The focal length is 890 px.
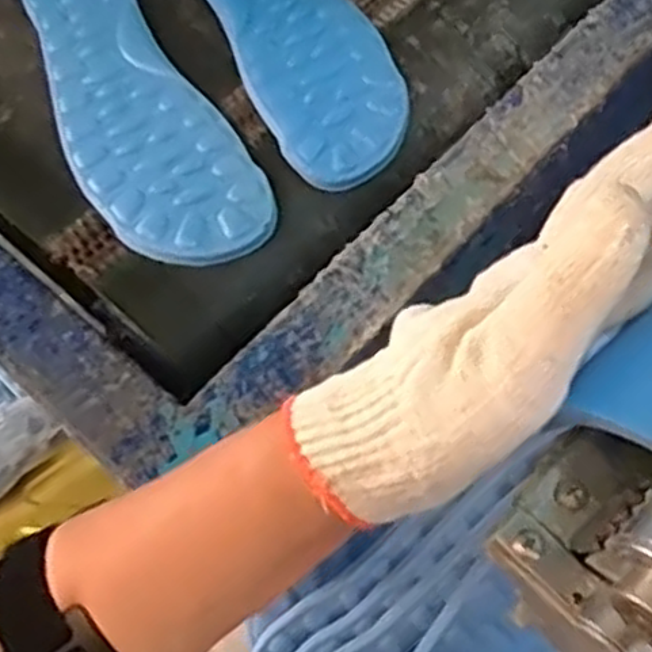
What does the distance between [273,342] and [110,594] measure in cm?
15.9

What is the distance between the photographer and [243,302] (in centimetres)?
46.8

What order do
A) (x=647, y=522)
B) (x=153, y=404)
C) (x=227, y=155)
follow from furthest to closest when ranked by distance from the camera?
(x=227, y=155), (x=153, y=404), (x=647, y=522)

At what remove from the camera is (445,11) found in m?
0.521

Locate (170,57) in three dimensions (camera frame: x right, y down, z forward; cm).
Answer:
(-8.9, -15.8, 52.8)

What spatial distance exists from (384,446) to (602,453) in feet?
0.273

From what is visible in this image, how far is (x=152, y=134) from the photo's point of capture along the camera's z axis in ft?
1.592

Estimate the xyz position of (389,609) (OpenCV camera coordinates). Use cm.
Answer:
(3.3, 13.7, 43.8)

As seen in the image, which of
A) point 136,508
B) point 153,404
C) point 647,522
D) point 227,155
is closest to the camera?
point 647,522

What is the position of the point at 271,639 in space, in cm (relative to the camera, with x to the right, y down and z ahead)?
(-2.4, 15.1, 44.6)

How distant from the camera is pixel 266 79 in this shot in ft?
1.629

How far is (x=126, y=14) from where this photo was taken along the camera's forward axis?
541 mm

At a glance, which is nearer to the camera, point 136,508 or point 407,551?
point 136,508

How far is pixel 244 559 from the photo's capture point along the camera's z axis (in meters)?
0.292

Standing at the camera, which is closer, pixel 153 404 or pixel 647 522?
pixel 647 522

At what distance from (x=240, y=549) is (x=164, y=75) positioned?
31.1 centimetres

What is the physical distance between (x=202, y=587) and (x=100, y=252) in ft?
0.738

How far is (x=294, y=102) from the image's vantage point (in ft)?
1.593

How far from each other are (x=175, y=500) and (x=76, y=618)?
0.156ft

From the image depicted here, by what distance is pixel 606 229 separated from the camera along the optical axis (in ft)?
0.717

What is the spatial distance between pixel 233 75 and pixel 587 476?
0.330 metres

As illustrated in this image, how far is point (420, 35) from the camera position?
515mm

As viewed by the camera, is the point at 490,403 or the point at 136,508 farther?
the point at 136,508
